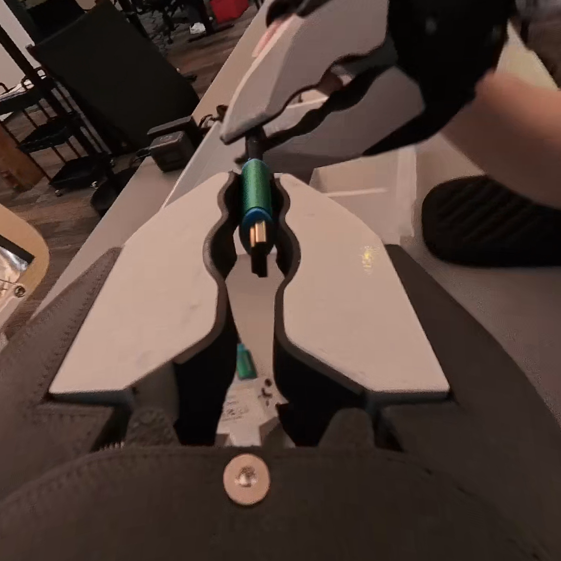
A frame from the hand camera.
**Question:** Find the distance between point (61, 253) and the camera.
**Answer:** 80.9 inches

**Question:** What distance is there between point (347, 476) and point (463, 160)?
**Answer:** 21.4 inches

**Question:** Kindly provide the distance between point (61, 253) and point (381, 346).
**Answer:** 91.3 inches

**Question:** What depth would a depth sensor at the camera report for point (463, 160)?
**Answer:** 20.1 inches

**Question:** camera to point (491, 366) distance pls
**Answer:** 2.9 inches

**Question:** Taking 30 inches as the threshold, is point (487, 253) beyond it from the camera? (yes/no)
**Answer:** no

